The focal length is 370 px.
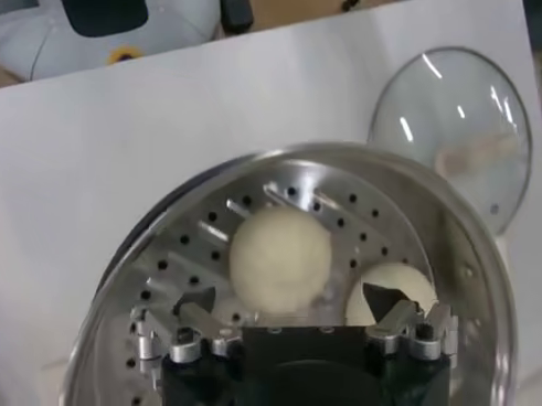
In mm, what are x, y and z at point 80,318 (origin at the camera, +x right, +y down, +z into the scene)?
(-194, 117, 372)

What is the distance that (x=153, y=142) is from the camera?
0.396 m

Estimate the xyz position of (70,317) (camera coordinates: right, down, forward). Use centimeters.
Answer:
(-20.3, 11.5, 36.9)

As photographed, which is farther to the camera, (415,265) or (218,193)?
(415,265)

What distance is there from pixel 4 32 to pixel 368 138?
818mm

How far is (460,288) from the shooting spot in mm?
288

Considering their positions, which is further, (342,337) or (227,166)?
(227,166)

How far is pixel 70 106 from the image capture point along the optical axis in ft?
1.216

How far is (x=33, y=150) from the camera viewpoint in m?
0.360

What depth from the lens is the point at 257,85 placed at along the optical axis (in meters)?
0.433

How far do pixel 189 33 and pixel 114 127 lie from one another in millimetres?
669

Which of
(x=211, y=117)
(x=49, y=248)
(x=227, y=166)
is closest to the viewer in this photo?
(x=227, y=166)

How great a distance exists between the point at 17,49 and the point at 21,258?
660 millimetres

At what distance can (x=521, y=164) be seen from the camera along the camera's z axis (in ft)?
1.802

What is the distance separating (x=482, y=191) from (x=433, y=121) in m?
0.132

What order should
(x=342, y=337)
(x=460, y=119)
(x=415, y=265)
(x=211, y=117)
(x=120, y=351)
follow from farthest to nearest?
(x=460, y=119) > (x=211, y=117) > (x=415, y=265) > (x=120, y=351) > (x=342, y=337)

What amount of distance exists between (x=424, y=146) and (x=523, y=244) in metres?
0.236

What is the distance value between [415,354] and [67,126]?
37.2cm

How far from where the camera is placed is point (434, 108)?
1.645 ft

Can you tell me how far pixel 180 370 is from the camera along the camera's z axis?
0.448 ft

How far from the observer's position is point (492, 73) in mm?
536

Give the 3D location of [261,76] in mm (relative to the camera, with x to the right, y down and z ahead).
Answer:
(-11, -149, 434)
